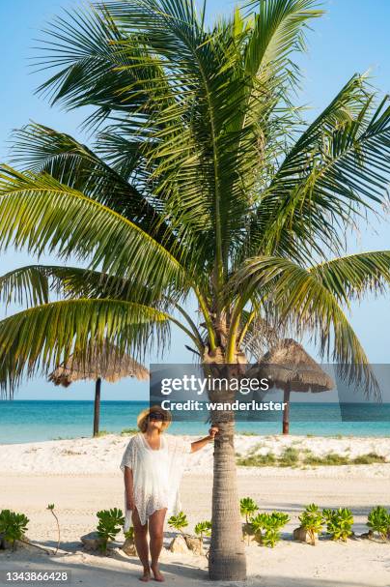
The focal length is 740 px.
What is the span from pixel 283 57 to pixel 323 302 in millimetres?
2593

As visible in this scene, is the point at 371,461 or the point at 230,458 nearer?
the point at 230,458

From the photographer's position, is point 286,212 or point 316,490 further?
point 316,490

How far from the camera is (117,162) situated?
753 cm

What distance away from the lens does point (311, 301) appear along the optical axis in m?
5.65

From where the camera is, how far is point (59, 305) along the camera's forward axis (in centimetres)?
634

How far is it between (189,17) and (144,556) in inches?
180

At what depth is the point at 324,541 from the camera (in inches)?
314

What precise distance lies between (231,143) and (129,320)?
1.76m

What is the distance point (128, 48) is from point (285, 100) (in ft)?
5.12

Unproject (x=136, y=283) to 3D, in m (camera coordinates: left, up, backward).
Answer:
(0.53, 0.09, -6.74)

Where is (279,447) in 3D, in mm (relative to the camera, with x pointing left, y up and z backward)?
(-2209, -4015, -19466)

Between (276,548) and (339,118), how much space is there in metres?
4.33

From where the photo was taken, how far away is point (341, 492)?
527 inches

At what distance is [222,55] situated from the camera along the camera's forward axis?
20.6 feet

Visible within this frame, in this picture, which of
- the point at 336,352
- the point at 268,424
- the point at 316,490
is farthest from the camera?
the point at 268,424

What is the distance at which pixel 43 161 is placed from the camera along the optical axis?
288 inches

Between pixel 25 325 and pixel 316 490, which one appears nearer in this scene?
pixel 25 325

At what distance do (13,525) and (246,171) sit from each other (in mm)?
4043

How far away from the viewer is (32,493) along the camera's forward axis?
1359cm

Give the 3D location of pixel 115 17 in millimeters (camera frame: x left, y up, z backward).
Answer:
(688, 2378, -6435)

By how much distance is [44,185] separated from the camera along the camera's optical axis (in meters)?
6.19

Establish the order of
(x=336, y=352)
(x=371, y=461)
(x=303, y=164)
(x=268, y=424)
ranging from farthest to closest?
(x=268, y=424) → (x=371, y=461) → (x=303, y=164) → (x=336, y=352)
